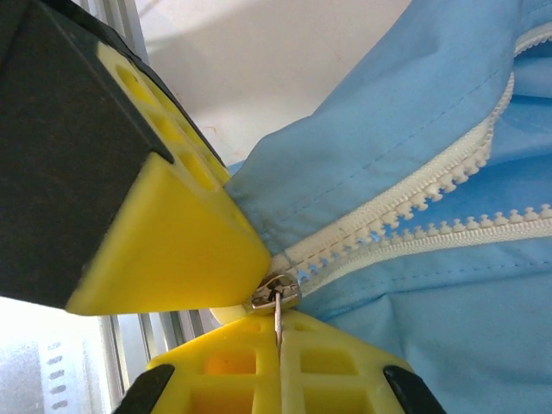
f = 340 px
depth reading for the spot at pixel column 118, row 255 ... 6.1 cm
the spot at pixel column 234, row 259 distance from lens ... 7.8 cm
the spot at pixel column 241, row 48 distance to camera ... 24.5 cm
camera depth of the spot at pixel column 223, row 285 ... 8.0 cm
